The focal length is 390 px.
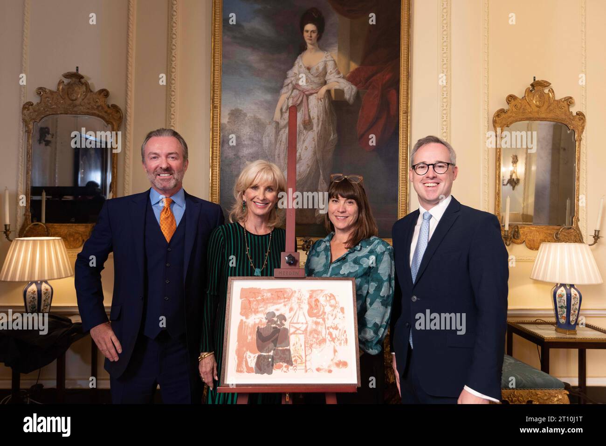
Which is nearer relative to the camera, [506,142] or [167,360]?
[167,360]

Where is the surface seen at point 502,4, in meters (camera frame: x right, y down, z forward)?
(2.20, -2.41, 4.29)

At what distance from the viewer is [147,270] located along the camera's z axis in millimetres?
2127

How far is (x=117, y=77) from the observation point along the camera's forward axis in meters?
4.01

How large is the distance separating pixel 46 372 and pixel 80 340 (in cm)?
45

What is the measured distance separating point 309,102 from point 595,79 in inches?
126

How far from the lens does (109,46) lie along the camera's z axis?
4004 millimetres

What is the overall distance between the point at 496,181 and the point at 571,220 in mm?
929

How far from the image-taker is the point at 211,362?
2.06 metres

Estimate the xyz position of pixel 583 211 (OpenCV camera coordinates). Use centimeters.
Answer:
(309, -13, 428)

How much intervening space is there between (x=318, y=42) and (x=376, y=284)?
2.99m

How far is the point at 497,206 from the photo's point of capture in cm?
421

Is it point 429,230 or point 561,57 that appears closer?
point 429,230

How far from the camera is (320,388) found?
167 cm

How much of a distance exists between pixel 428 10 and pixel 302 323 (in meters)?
4.01

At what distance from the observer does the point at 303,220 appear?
4.08 meters

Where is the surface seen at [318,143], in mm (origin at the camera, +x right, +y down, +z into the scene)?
(160, -840, 4098)

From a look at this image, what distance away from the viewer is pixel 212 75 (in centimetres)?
402

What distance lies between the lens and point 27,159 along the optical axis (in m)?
3.89

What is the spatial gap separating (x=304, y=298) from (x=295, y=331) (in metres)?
0.15
